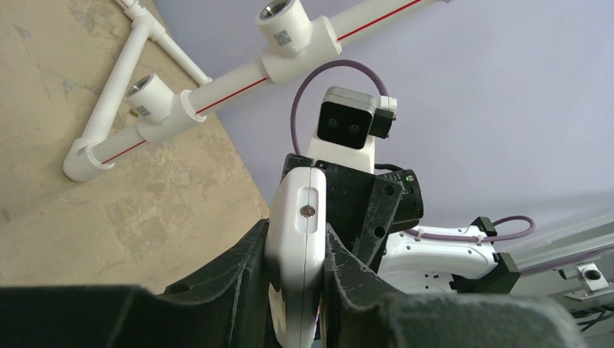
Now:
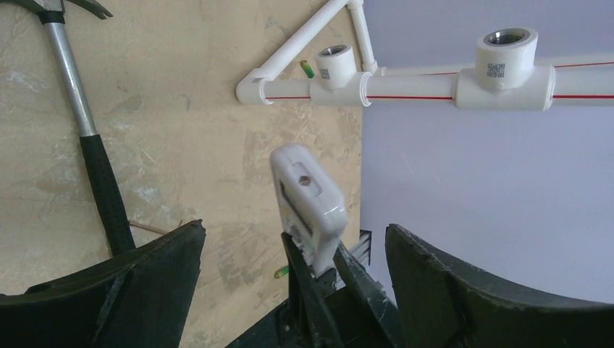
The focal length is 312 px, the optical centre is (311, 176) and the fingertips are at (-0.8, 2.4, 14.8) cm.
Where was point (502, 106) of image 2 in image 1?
[307, 64]
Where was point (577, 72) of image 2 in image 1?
[345, 12]
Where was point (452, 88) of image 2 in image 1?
[261, 69]
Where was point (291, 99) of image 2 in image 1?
[131, 151]
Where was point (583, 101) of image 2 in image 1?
[360, 33]
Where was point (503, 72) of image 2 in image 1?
[289, 36]
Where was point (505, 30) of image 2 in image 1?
[272, 2]
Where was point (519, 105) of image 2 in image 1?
[319, 57]
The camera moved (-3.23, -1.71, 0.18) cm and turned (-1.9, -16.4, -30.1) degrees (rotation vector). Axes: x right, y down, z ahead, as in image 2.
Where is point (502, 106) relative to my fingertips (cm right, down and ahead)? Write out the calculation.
Same point in image 1: (307, 64)
Lens distortion: small
Without the rotation = (307, 64) rotated by (1.9, 16.4, 30.1) degrees = (460, 83)
Shift in x = 460 − 502 = -42 px
Pixels from centre = 460 − 311 = 149 px
Depth = (focal length × move right − pixels from centre × move ahead) ÷ shift = (312 × (-3.23) − 149 × 0.18) ÷ (-42) = (-1007.76 − 26.82) ÷ (-42) = -1034.58 ÷ (-42) = 24.6 cm
Right of the camera ≈ 15.3 cm
Down from the camera ≈ -5.7 cm
Offset = (right, down, depth) − fingertips = (15.3, -5.7, 24.6) − (-0.8, 2.4, 14.8) = (16.1, -8.1, 9.8) cm
Is that point where the fingertips would close? no
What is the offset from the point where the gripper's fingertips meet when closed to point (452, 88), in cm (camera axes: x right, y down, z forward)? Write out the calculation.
Same point in image 1: (261, 69)
Lens distortion: small
Without the rotation = (261, 69) rotated by (1.9, 16.4, 30.1) degrees = (412, 68)
Shift in x = 412 − 452 = -40 px
Pixels from centre = 412 − 311 = 101 px
Depth = (focal length × move right − pixels from centre × move ahead) ÷ shift = (312 × (-3.23) − 101 × 0.18) ÷ (-40) = (-1007.76 − 18.18) ÷ (-40) = -1025.94 ÷ (-40) = 25.6 cm
Right of the camera = (x − centre x) × depth ÷ focal length = (452 − 311) × 25.6 ÷ 312 = 11.6 cm
Down from the camera = (y − centre y) × depth ÷ focal length = (88 − 176) × 25.6 ÷ 312 = -7.2 cm
Offset = (right, down, depth) − fingertips = (11.6, -7.2, 25.6) − (-0.8, 2.4, 14.8) = (12.4, -9.6, 10.8) cm
Is that point where the fingertips would close? no
